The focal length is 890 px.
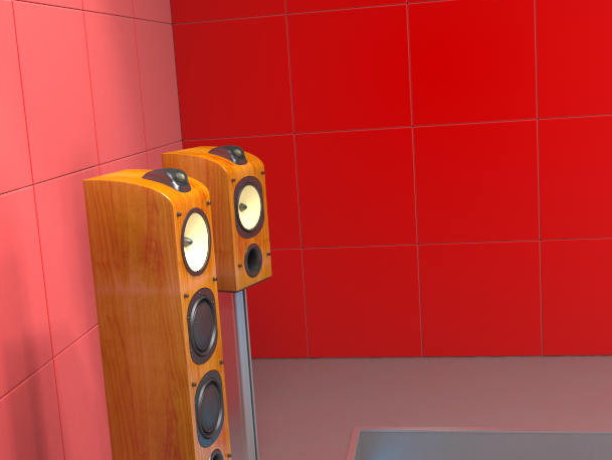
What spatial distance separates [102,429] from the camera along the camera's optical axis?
9.37 feet

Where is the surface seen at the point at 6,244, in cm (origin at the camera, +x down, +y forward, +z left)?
(4, 226, 77)

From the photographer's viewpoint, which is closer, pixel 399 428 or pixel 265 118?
pixel 399 428

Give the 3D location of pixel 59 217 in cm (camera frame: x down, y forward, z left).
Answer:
(-4, 259, 73)

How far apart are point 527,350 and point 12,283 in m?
2.33

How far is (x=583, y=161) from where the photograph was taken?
3.67m

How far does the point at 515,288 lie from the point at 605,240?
0.41 m

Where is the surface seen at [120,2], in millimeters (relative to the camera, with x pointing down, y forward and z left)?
(-817, 3171, 669)

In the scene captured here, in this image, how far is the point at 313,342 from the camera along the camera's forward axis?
13.0ft

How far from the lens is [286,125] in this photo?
3811 millimetres

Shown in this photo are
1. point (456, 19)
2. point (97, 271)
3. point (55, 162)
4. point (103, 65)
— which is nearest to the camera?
point (97, 271)

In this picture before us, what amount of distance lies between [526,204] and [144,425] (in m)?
2.14

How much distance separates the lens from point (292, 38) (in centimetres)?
374

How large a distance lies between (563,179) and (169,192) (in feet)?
7.07

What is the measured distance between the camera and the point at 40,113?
2.49m

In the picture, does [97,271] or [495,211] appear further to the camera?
[495,211]

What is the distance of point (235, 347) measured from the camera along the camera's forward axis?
2.70 metres

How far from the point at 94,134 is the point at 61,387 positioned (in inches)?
32.9

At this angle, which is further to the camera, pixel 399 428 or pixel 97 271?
pixel 399 428

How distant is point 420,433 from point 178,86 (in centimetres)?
179

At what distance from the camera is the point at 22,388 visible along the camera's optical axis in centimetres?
232

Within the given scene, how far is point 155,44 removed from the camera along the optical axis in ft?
11.7

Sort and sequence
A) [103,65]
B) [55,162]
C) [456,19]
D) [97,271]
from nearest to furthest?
[97,271] < [55,162] < [103,65] < [456,19]
